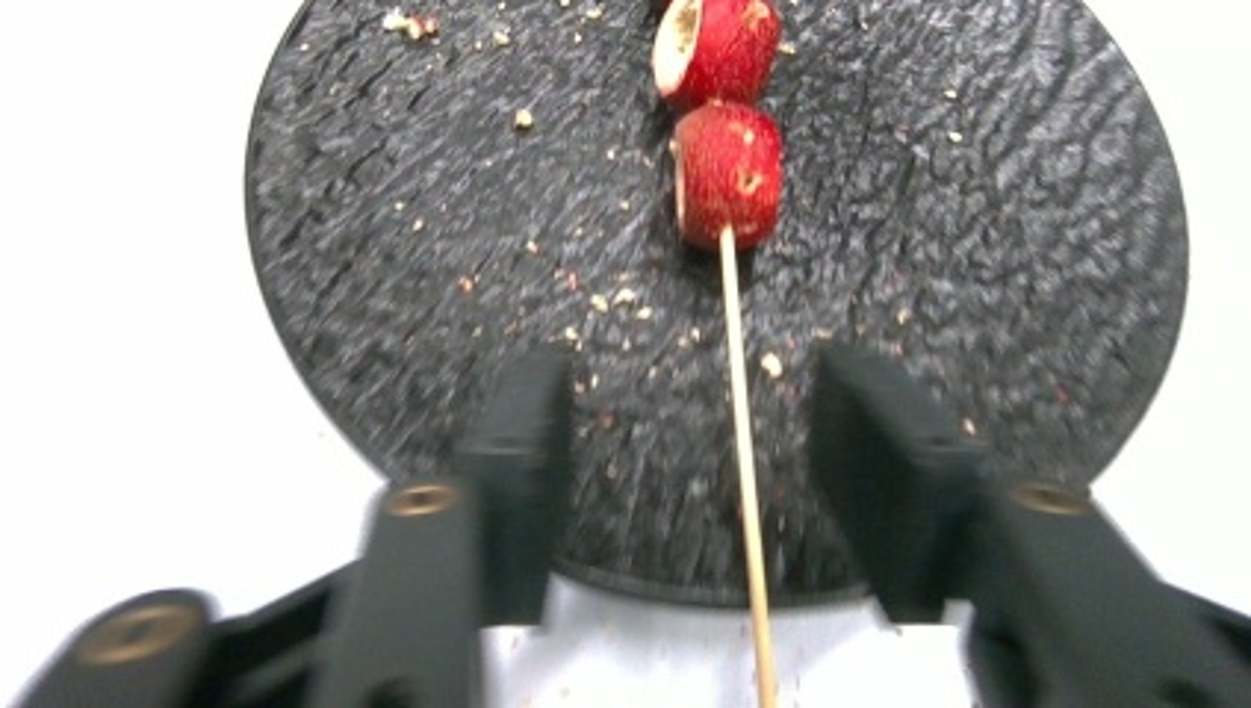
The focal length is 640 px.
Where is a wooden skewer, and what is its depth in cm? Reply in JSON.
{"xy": [756, 594], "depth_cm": 10.5}
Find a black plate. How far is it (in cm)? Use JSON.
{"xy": [975, 252], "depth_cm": 14.7}
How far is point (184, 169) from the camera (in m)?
0.16
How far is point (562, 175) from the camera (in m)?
0.15
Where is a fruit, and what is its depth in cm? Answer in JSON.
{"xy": [727, 140], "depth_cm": 11.9}
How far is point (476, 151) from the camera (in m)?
0.15
